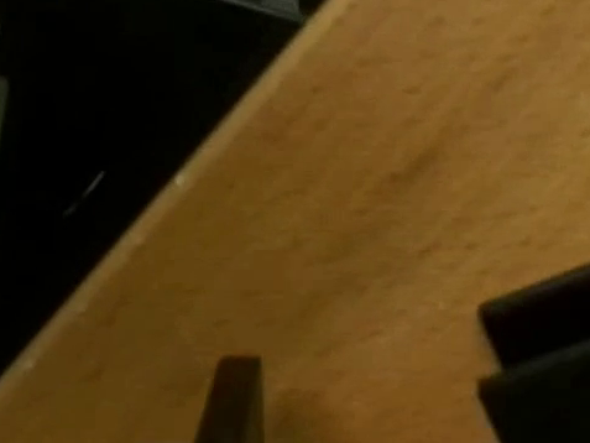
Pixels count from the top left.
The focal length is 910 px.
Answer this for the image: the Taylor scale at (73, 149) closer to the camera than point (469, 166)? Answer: No.
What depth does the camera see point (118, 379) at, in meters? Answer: 0.184 m.
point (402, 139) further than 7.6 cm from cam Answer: Yes.
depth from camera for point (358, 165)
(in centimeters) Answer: 16.1 cm.
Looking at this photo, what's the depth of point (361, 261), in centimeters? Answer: 16.6 cm.
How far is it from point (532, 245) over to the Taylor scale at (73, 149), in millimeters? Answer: 177 mm.
